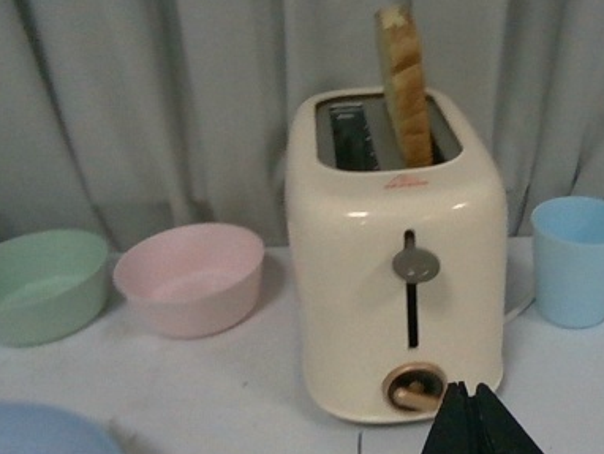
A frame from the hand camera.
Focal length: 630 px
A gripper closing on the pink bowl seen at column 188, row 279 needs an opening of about 11.2 cm.
